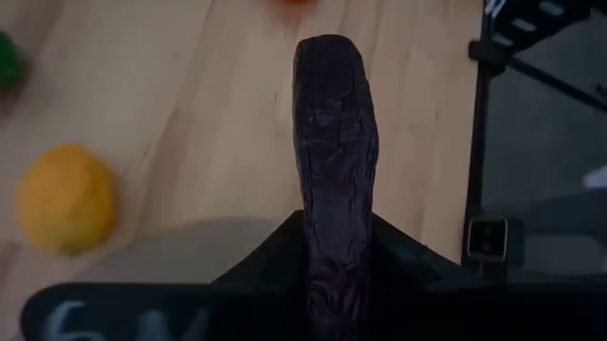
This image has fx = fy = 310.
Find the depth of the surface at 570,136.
I'd estimate 1.737 metres.
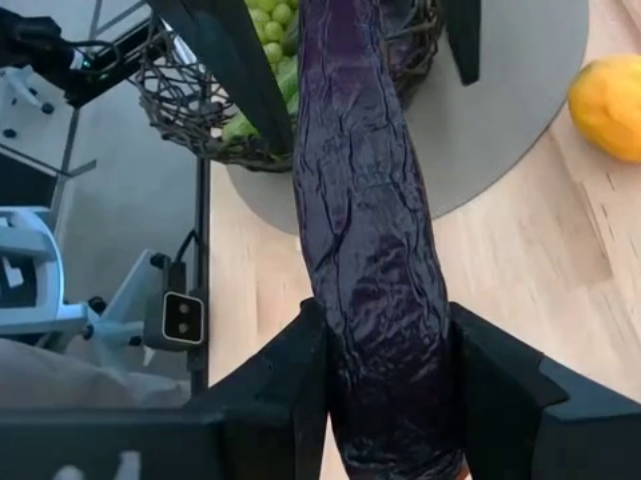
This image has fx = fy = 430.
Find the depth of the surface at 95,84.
I'd estimate 0.686 metres.
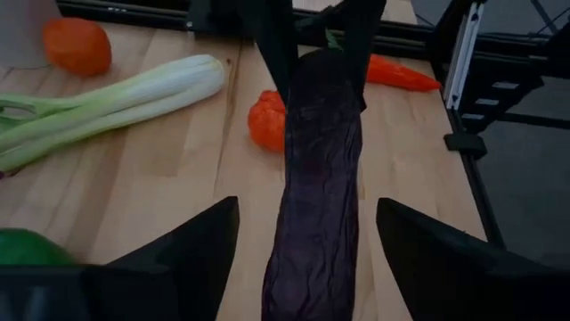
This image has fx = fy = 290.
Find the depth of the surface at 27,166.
I'd estimate 0.328 metres.
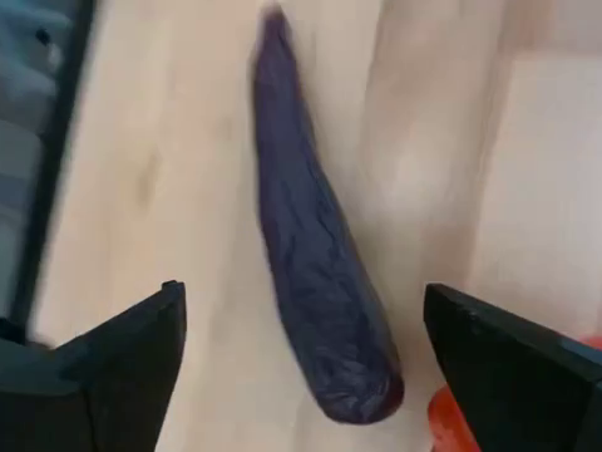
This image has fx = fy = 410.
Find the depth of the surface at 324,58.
I'd estimate 0.173 metres.
